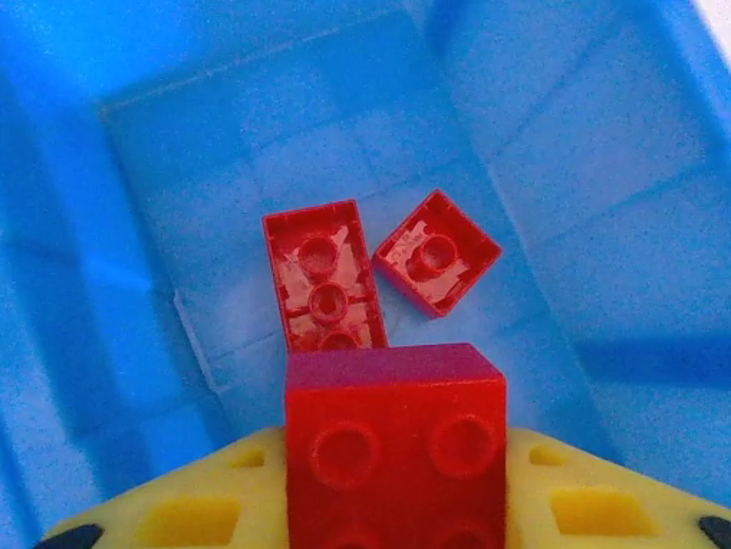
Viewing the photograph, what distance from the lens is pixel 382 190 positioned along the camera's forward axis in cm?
21.3

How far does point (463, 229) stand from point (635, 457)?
10.3cm

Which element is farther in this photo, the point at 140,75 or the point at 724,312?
the point at 140,75

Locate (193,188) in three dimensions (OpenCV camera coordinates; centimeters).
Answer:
(-6.3, -3.1, 20.7)

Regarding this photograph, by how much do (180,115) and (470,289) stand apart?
126mm

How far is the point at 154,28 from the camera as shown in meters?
0.181

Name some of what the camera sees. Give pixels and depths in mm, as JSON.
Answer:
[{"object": "red brick", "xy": [394, 462], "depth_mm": 77}]

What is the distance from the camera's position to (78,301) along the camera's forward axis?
11.8cm

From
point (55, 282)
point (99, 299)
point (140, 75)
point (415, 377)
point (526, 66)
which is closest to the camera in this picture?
point (415, 377)

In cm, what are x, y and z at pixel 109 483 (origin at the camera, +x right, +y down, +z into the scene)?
(-4.3, 3.5, 9.8)

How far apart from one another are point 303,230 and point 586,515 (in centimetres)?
13.4

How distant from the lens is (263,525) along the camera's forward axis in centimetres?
6.5

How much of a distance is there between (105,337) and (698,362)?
14.8 cm

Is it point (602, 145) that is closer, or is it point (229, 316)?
point (602, 145)

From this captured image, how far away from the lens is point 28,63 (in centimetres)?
15.0

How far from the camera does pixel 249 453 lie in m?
0.084

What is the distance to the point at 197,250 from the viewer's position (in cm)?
20.4

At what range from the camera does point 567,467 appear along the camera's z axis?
0.076m
